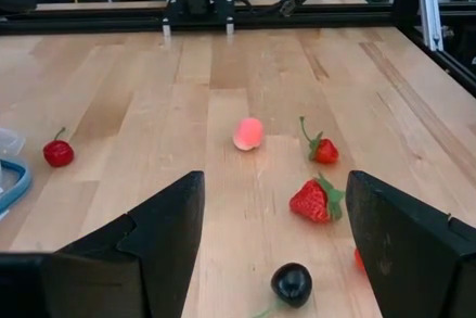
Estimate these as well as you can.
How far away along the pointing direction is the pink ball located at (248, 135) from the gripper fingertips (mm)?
219 mm
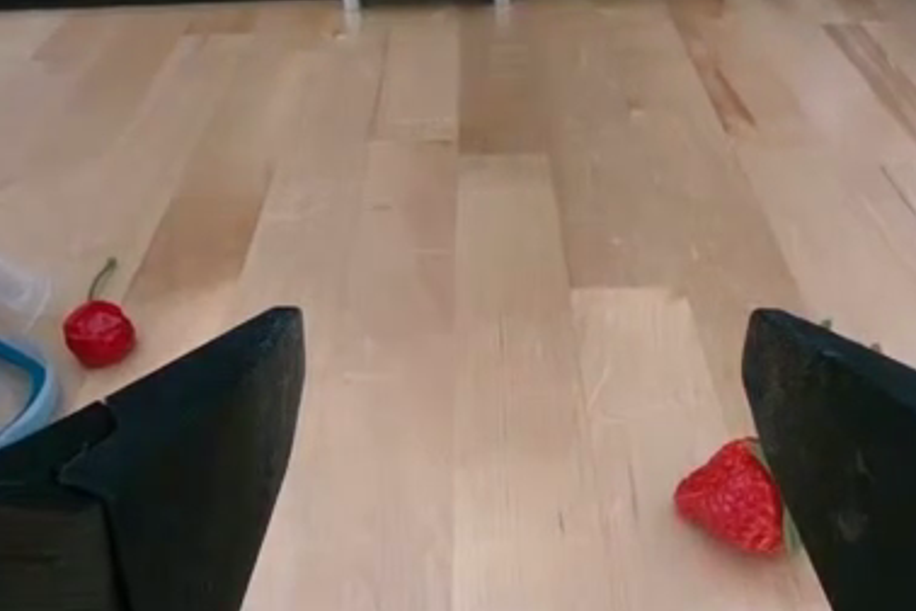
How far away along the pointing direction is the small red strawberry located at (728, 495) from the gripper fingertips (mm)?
91 mm
